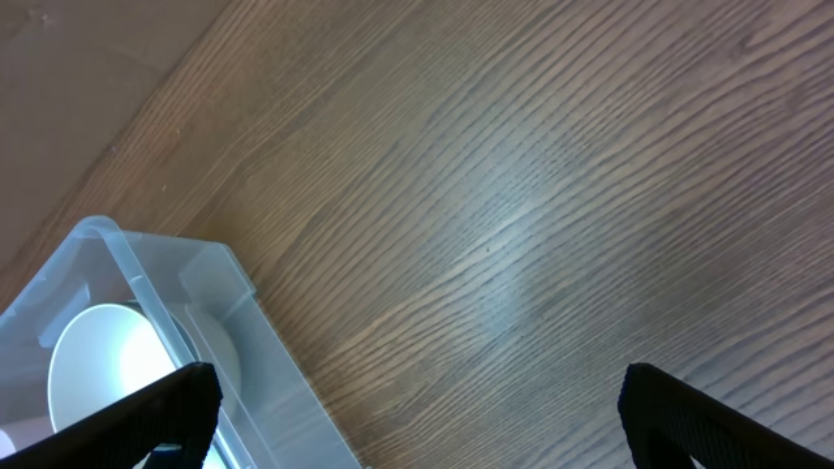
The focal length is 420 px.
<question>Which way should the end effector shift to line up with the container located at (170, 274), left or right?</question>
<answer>left</answer>
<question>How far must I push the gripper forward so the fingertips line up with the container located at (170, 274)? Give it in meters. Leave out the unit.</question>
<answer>0.244</answer>
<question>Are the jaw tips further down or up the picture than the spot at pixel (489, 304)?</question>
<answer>down</answer>
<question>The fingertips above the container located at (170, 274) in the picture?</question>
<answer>no</answer>
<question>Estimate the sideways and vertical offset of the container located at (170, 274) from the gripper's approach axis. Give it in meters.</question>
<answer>0.213 left, 0.113 down</answer>
